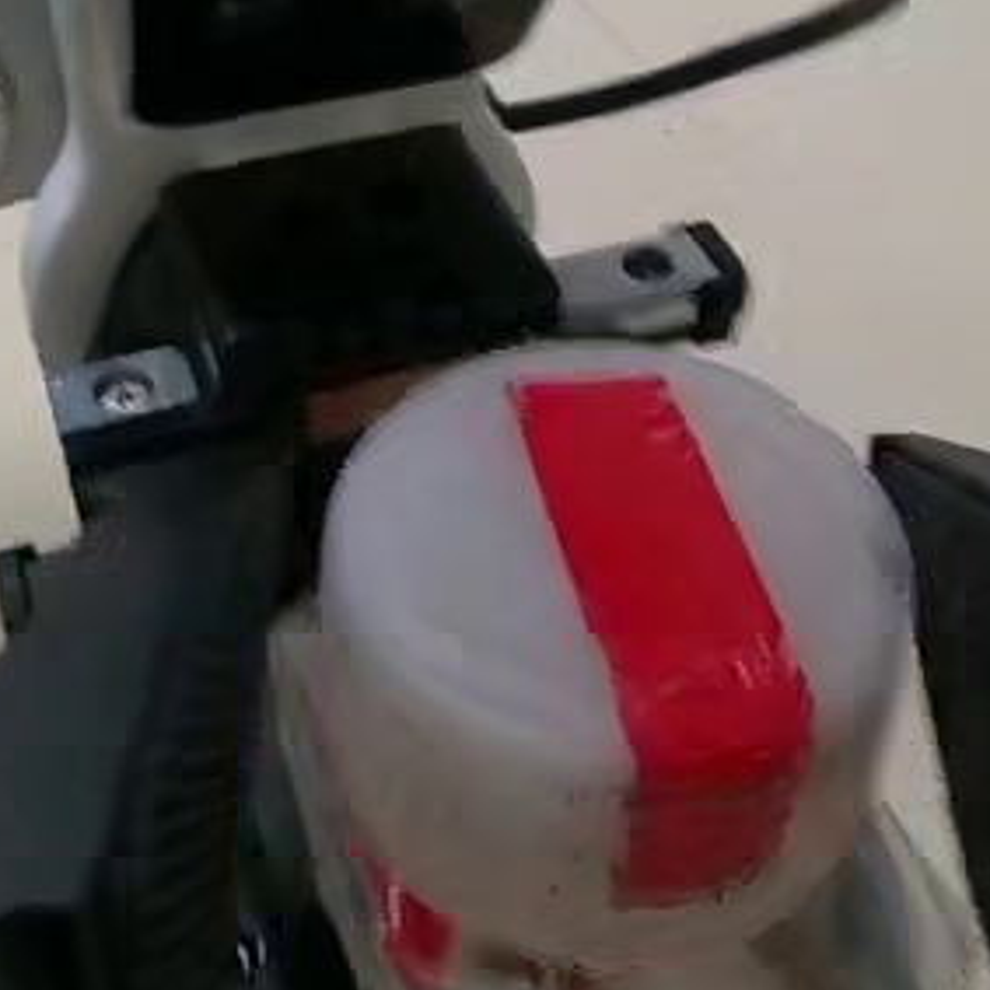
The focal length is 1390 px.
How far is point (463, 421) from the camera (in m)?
0.101
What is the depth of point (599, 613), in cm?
8.5
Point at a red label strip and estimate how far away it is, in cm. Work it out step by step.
Position in the image: (683, 617)
Edges: (624, 378), (734, 888)
Span in the image = √((734 - 624)² + (888 - 378)²) = 522 px
Actual span ≈ 3.5 cm
Distance from the camera = focal length × actual span / span in the image = 1390 × 3.5 / 522 = 9.3 cm
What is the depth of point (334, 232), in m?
0.145
